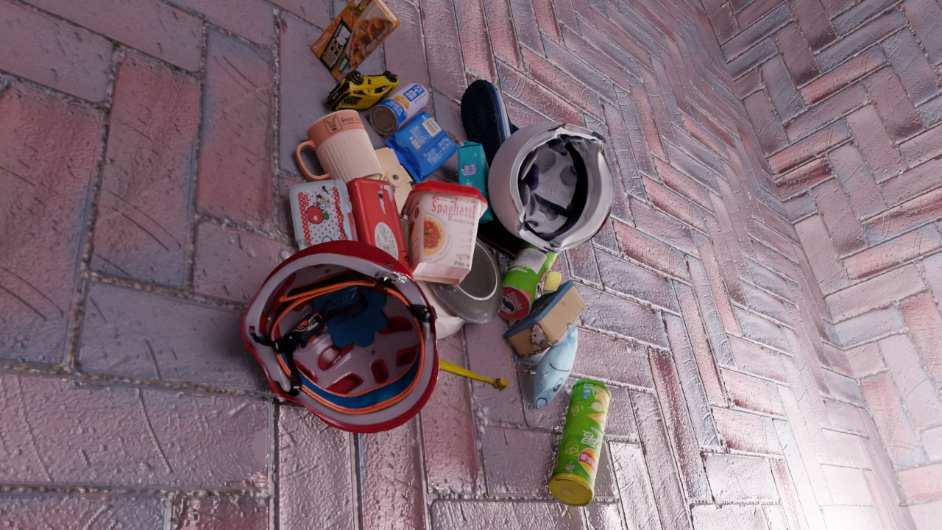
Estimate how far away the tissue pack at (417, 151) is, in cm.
117.5
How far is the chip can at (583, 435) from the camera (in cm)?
112.6
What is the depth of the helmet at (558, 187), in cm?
120.8
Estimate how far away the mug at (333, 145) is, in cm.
100.7
